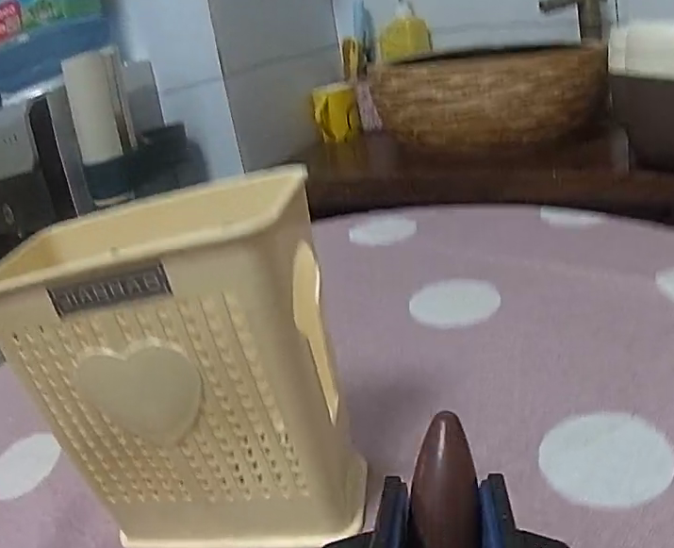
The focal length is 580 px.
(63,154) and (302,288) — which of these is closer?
(302,288)

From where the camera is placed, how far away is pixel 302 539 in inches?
9.82

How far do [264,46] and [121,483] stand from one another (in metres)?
0.923

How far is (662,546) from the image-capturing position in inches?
7.71

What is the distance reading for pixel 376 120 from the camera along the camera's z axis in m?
1.123

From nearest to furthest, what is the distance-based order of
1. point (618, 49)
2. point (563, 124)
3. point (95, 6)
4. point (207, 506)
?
point (207, 506)
point (618, 49)
point (563, 124)
point (95, 6)

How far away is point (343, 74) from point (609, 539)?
1.176 metres

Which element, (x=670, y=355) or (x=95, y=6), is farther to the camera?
(x=95, y=6)

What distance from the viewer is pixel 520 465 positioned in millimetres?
265

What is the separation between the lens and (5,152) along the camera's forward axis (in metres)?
0.819

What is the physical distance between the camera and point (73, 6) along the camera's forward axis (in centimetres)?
84.2

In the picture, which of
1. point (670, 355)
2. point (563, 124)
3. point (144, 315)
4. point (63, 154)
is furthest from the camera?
point (63, 154)

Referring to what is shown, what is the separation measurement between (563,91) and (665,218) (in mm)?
220

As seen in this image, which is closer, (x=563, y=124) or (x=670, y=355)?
(x=670, y=355)

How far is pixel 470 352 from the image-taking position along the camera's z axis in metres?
0.367

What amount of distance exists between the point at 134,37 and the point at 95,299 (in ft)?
3.099

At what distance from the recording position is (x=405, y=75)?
77.2 centimetres

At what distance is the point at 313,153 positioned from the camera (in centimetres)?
106.6

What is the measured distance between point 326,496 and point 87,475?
119 millimetres

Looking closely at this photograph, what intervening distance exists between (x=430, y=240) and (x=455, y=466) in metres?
0.462

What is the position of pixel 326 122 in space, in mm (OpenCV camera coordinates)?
(-27, -301, 1128)

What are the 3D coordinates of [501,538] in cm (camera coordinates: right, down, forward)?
(2.7, 4.4, 8.7)

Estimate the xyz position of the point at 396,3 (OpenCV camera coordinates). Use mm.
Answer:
(104, -578, 1136)
